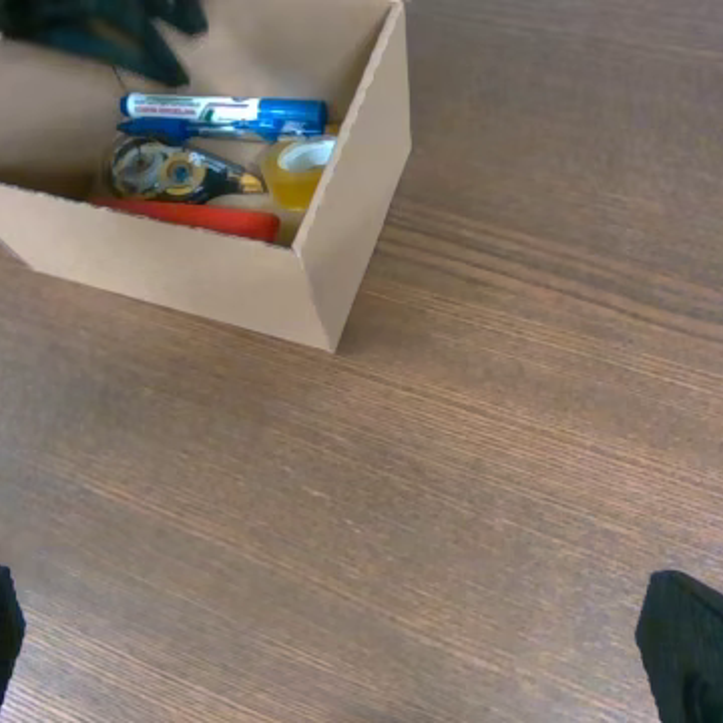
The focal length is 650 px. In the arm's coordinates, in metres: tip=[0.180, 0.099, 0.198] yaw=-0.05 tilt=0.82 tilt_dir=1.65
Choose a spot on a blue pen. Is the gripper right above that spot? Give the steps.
Blue pen: at (173, 119)
Spot straight below the gripper: (397, 614)
Error right in the image ≈ -0.125 m
Error up in the image ≈ 0.272 m
Image right, in the arm's axes = (cos(yaw), sin(yaw)) = (cos(-0.05), sin(-0.05)) = (0.999, -0.050)
Image up, in the arm's axes = (-sin(yaw), cos(yaw)) = (0.050, 0.999)
Move = error right × image right + error up × image up = -0.125 × (0.999, -0.050) + 0.272 × (0.050, 0.999) = (-0.111, 0.278) m
Target = tip + move = (0.180, 0.099) + (-0.111, 0.278) = (0.069, 0.377) m
Distance to move = √((-0.111)² + 0.278²) = 0.299 m
Lined up (within 0.02 m)? 0.299 ≥ 0.02, so no
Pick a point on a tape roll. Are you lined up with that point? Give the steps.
Tape roll: at (294, 161)
Spot straight below the gripper: (397, 614)
Error right in the image ≈ -0.051 m
Error up in the image ≈ 0.234 m
Image right, in the arm's axes = (cos(yaw), sin(yaw)) = (cos(-0.05), sin(-0.05)) = (0.999, -0.050)
Image up, in the arm's axes = (-sin(yaw), cos(yaw)) = (0.050, 0.999)
Move = error right × image right + error up × image up = -0.051 × (0.999, -0.050) + 0.234 × (0.050, 0.999) = (-0.039, 0.236) m
Target = tip + move = (0.180, 0.099) + (-0.039, 0.236) = (0.141, 0.335) m
Distance to move = √((-0.039)² + 0.236²) = 0.239 m
Lined up (within 0.02 m)? 0.239 ≥ 0.02, so no
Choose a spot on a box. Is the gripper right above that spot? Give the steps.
Box: at (19, 141)
Spot straight below the gripper: (397, 614)
Error right in the image ≈ -0.189 m
Error up in the image ≈ 0.228 m
Image right, in the arm's axes = (cos(yaw), sin(yaw)) = (cos(-0.05), sin(-0.05)) = (0.999, -0.050)
Image up, in the arm's axes = (-sin(yaw), cos(yaw)) = (0.050, 0.999)
Move = error right × image right + error up × image up = -0.189 × (0.999, -0.050) + 0.228 × (0.050, 0.999) = (-0.177, 0.237) m
Target = tip + move = (0.180, 0.099) + (-0.177, 0.237) = (0.003, 0.336) m
Distance to move = √((-0.177)² + 0.237²) = 0.296 m
Lined up (within 0.02 m)? 0.296 ≥ 0.02, so no
